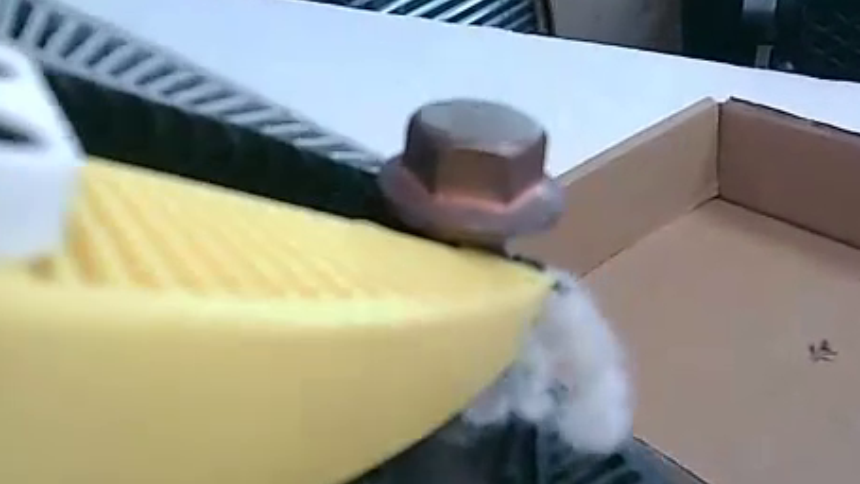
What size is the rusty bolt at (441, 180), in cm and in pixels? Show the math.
Physical size ≈ 1.7 cm
Edges: (385, 195), (544, 153)
Apparent size = √((544 - 385)² + (195 - 153)²) = 164 px
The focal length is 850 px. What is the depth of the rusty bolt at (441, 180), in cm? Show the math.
Depth = focal length × physical size / apparent size = 850 × 1.7 / 164 = 8.8 cm
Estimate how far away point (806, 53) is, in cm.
74.5
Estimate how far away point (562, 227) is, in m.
0.28
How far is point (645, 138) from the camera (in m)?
0.29
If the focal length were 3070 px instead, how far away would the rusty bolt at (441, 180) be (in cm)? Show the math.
Depth = focal length × physical size / apparent size = 3070 × 1.7 / 164 = 31.8 cm
